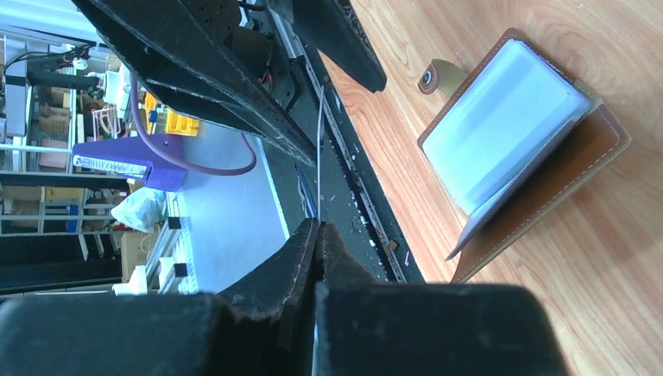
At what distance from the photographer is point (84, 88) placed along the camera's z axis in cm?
127.7

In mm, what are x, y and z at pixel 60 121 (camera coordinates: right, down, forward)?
(-2690, -660, 3657)

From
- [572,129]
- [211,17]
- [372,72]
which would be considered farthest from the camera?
[572,129]

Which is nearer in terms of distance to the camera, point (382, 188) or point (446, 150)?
point (446, 150)

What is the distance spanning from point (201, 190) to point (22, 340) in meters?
0.711

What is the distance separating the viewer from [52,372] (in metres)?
0.029

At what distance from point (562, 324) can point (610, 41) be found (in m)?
0.157

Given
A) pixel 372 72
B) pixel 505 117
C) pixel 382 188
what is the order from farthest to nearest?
pixel 382 188 → pixel 505 117 → pixel 372 72

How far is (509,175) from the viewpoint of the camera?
223 millimetres

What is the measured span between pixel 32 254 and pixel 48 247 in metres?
0.159

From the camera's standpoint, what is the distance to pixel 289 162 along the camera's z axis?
44.8cm

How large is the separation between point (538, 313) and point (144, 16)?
0.127 metres

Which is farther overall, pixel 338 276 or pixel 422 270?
pixel 422 270

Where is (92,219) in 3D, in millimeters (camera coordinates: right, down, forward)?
(-2852, 372, 4415)

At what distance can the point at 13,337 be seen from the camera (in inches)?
1.23

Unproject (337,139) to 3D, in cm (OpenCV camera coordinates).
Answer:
(0.7, -5.1, 38.9)

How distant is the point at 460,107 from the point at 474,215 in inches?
3.02

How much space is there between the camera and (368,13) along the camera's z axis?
35.2 centimetres

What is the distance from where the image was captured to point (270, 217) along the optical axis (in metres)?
0.482

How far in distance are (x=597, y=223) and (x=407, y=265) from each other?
0.481 ft

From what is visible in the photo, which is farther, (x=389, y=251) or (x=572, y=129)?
(x=389, y=251)

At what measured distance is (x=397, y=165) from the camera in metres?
0.314

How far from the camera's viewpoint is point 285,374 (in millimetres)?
63
